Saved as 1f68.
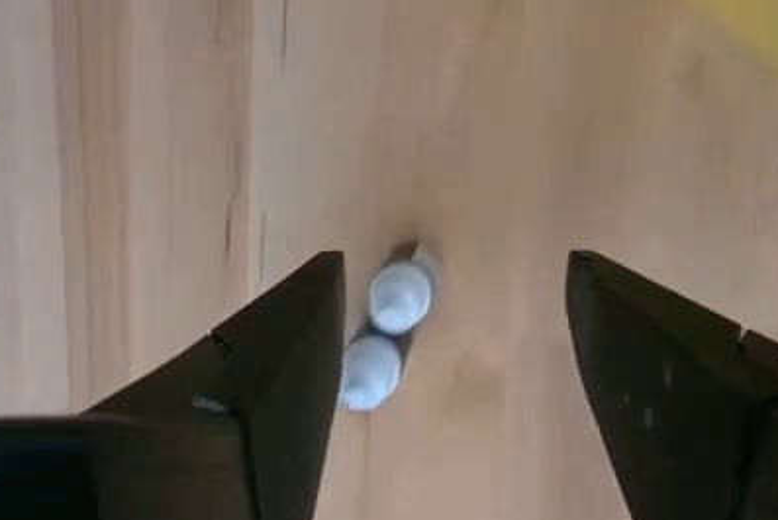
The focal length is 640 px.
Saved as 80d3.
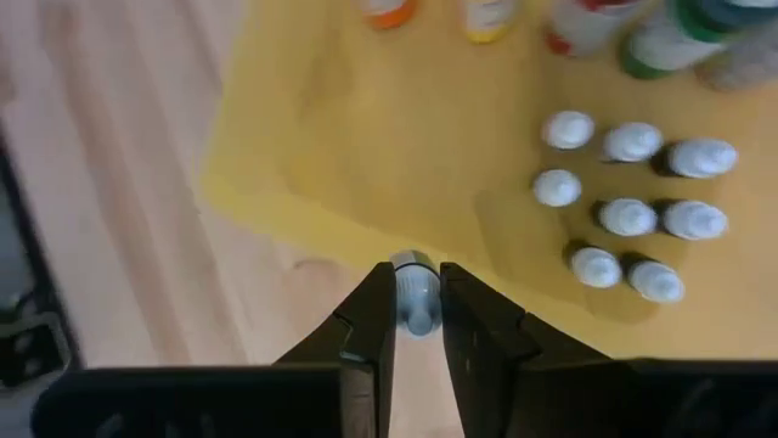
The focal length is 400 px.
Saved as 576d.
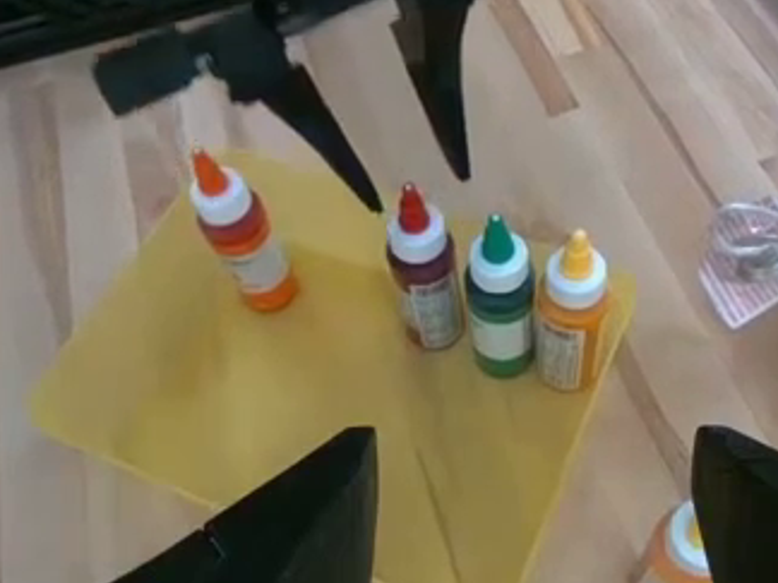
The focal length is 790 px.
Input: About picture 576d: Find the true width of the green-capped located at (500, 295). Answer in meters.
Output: 0.031 m
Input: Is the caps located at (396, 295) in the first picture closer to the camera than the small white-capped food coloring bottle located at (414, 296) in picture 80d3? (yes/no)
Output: No
